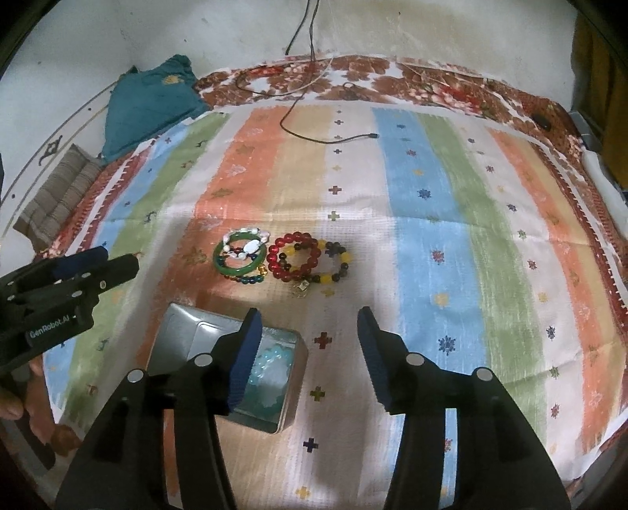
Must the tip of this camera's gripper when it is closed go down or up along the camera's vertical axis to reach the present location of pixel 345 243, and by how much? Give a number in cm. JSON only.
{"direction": "up", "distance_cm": 5.4}

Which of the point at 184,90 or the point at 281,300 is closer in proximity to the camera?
the point at 281,300

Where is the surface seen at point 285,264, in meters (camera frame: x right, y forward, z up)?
(-0.035, 0.307, -0.009)

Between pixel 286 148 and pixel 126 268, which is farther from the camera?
pixel 286 148

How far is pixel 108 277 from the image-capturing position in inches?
4.49

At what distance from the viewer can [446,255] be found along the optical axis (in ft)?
0.95

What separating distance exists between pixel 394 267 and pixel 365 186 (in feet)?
0.49

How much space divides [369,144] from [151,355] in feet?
1.59

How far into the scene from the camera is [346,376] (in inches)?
8.85

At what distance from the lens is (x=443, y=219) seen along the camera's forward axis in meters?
0.32

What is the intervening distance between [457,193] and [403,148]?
5.71 inches

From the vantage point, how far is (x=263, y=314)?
0.899 ft

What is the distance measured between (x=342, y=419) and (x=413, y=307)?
147 mm

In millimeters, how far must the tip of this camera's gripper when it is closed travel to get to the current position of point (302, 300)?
152

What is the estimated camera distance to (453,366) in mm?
214

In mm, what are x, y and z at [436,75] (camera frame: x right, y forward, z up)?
(429, 582, 633)

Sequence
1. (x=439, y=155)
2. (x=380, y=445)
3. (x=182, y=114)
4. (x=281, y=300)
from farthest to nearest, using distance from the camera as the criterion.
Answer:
(x=182, y=114), (x=439, y=155), (x=281, y=300), (x=380, y=445)

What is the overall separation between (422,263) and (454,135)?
1.302 ft

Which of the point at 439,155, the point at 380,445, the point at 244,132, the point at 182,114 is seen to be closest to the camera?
the point at 380,445

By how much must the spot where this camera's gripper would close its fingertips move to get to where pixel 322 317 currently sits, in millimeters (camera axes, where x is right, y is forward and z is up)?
(9, 136, -32)

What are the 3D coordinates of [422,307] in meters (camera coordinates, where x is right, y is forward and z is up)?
(0.127, 0.257, -0.059)

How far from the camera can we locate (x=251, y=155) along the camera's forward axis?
0.44 m

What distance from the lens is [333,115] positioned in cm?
50.5

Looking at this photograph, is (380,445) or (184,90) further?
(184,90)

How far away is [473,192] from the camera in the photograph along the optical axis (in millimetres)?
347

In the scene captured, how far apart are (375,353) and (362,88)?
2.491 ft

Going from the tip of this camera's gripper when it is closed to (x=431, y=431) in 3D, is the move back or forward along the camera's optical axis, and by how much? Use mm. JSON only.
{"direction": "back", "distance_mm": 84}
